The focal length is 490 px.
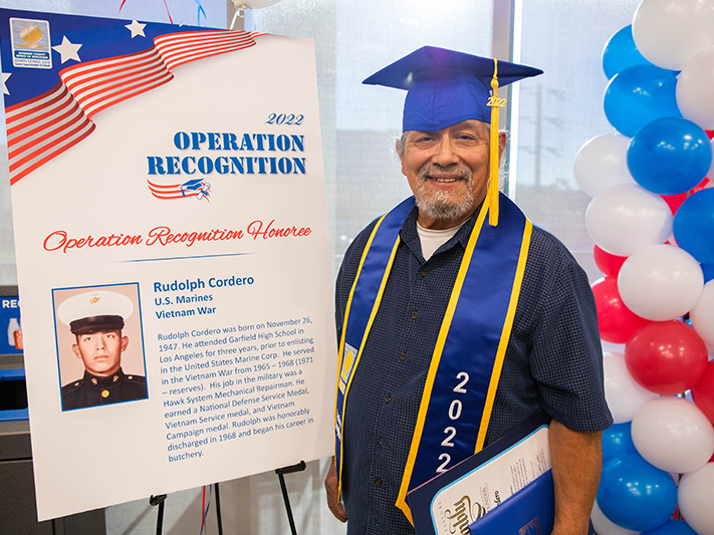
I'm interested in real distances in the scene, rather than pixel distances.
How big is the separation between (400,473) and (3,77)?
4.18 feet

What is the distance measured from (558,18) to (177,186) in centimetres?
213

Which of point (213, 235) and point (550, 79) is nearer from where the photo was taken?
point (213, 235)

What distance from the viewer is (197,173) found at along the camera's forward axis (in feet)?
4.11

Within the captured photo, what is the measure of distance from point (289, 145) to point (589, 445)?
107cm

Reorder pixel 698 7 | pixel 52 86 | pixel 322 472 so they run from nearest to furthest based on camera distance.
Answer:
1. pixel 52 86
2. pixel 698 7
3. pixel 322 472

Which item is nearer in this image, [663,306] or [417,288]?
[417,288]

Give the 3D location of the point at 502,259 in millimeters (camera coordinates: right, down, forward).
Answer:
(355, -20, 1190)

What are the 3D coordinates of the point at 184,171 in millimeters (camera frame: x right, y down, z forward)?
(-434, -243, 1237)

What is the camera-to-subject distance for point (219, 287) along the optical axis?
4.17 ft

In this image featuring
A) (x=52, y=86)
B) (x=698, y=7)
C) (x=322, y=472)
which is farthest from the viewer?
(x=322, y=472)

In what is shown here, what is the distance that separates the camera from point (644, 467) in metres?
1.75

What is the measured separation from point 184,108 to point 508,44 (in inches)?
72.3

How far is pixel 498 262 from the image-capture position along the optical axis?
119 centimetres

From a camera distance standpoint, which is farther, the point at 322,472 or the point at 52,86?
the point at 322,472

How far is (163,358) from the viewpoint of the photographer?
3.99 ft

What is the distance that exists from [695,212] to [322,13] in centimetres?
168

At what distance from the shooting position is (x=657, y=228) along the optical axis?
1.76 metres

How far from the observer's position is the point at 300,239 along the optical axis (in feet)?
4.51

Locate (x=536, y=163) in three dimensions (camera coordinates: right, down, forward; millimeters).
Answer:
(923, -536, 2505)

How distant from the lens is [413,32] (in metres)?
2.28

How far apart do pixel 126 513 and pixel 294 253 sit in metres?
1.50

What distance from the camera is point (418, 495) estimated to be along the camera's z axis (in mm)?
1038
